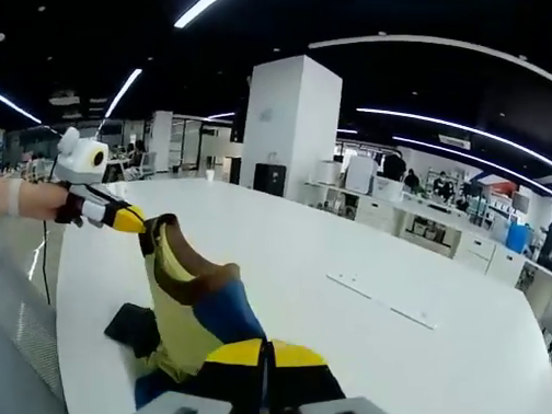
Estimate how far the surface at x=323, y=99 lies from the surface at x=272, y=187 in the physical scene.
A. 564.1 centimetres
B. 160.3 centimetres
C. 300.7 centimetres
B.
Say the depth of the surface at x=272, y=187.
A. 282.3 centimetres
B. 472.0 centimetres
A.
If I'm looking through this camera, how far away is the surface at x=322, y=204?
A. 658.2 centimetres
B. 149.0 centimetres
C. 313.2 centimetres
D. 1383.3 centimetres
C.
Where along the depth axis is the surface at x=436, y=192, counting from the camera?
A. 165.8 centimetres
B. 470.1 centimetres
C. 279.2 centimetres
B.
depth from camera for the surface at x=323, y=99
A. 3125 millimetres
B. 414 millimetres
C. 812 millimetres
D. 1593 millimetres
A.
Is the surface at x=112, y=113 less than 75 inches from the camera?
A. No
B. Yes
A.
